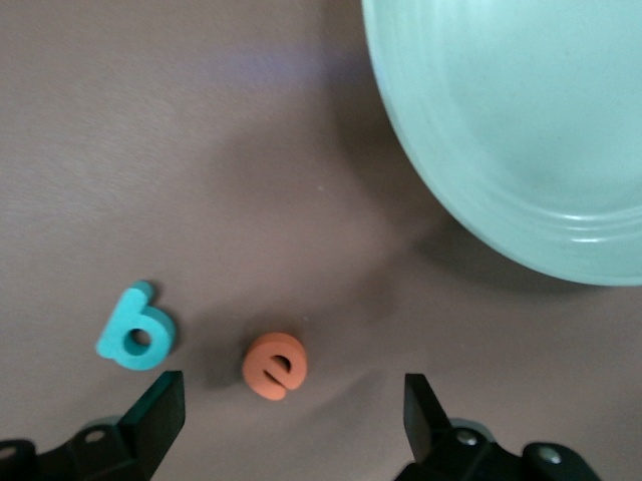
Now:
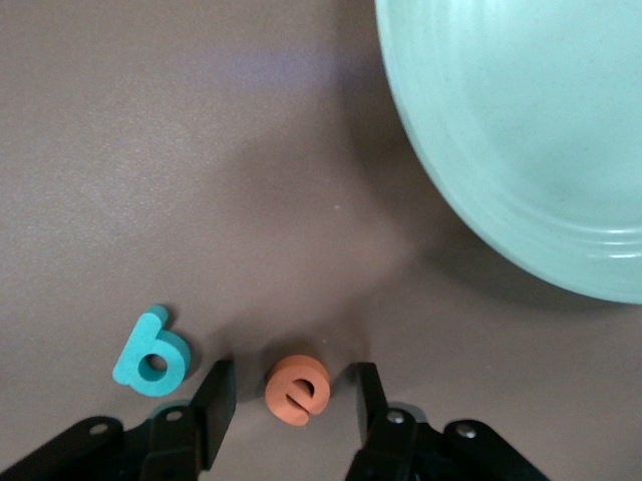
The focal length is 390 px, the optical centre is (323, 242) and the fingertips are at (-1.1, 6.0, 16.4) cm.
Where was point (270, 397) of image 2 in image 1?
[248, 372]
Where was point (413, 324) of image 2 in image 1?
[392, 303]
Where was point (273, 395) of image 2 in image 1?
[251, 370]
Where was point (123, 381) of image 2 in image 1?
[107, 355]
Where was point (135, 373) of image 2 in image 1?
[119, 347]
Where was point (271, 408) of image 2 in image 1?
[249, 383]
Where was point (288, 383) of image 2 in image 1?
[266, 359]
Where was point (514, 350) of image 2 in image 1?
[486, 329]
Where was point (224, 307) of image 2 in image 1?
[208, 284]
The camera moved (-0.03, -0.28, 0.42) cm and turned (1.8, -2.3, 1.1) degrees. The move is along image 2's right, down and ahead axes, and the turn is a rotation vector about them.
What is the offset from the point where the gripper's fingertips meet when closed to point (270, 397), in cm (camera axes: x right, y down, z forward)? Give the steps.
Same point in image 1: (248, 372)
Lens distortion: small
Without the rotation = (248, 372) rotated by (-1.8, 2.3, -1.1) degrees = (266, 386)
Disparity in y = 386 - 397 = -11 px
Pixels from centre = 386 - 242 = 144 px
Depth = (focal length × move down - pixels from centre × move ahead) / disparity = (390 × (-0.28) - 144 × 0.42) / (-11) = (-109.2 - 60.48) / (-11) = -169.68 / (-11) = 15.4 cm
Right of the camera = (x - centre x) × depth / focal length = (270 - 323) × 15.4 / 390 = -2.1 cm
Down from the camera = (y - centre y) × depth / focal length = (397 - 242) × 15.4 / 390 = 6.1 cm
Offset = (right, down, depth) - fingertips = (-2.1, 6.1, 15.4) - (-1.1, 6.0, 16.4) = (-1.0, 0.1, -1.0) cm
Is that point where the fingertips would close? yes
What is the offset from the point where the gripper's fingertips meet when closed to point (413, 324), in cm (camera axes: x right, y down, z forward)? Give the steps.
Same point in image 1: (392, 303)
Lens distortion: small
Without the rotation = (392, 303) rotated by (-1.8, 2.3, -1.1) degrees = (410, 315)
Disparity in y = 315 - 324 = -9 px, too small to triangulate
Depth by eye ≈ 15.3 cm
Right of the camera = (x - centre x) × depth / focal length = (413 - 323) × 15.3 / 390 = 3.5 cm
Down from the camera = (y - centre y) × depth / focal length = (324 - 242) × 15.3 / 390 = 3.2 cm
Offset = (right, down, depth) - fingertips = (3.5, 3.2, 15.3) - (-1.1, 6.0, 16.4) = (4.6, -2.8, -1.1) cm
Is that point where the fingertips would close? no
